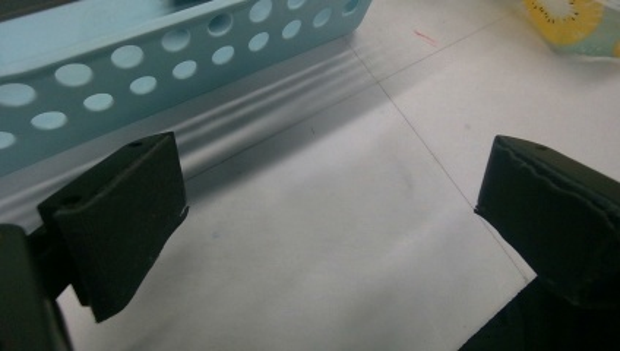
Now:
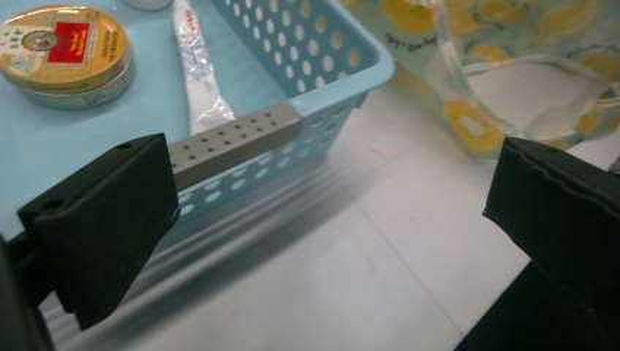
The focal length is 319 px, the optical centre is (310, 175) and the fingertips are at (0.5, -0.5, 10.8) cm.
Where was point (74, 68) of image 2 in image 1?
out of view
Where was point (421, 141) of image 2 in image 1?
[487, 25]
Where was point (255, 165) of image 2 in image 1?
[245, 21]
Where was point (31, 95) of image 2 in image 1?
out of view
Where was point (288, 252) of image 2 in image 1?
[296, 158]
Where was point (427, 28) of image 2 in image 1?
out of view
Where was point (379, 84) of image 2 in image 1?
out of view
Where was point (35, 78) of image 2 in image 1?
out of view
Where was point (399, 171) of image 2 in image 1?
[454, 64]
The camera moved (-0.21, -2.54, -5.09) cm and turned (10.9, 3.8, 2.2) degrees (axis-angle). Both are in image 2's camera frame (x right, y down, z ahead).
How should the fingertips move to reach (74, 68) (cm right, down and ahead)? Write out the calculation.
Match in image 1: out of view, so can't triangulate
Depth by eye ≈ 18.2 cm
Right of the camera ≈ -13.6 cm
Down from the camera ≈ -6.2 cm
From the fingertips = (right, down, depth) − fingertips = (-13.6, -6.2, 18.2) − (0.5, -0.5, 10.8) = (-14.1, -5.7, 7.4) cm
Is that point where the fingertips would close? no
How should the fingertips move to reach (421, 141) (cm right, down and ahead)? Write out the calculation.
Match in image 1: (487, 25)
Lens distortion: small
Corrected for the turn = (487, 25) rotated by (-10.9, -3.8, -2.2) degrees = (446, 92)
Shift in y = 92 − 141 = -49 px
Pixels from centre = 92 − 175 = -83 px
Depth = (focal length × move down − pixels from centre × move ahead) ÷ shift = (319 × (-2.54) − (-83) × (-5.09)) ÷ (-49) = (-810.26 − 422.47) ÷ (-49) = -1232.73 ÷ (-49) = 25.2 cm
Right of the camera = (x − centre x) × depth ÷ focal length = (421 − 310) × 25.2 ÷ 319 = 8.8 cm
Down from the camera = (y − centre y) × depth ÷ focal length = (141 − 175) × 25.2 ÷ 319 = -2.7 cm
From the fingertips = (right, down, depth) − fingertips = (8.8, -2.7, 25.2) − (0.5, -0.5, 10.8) = (8.3, -2.2, 14.4) cm
Is that point where the fingertips would close? no
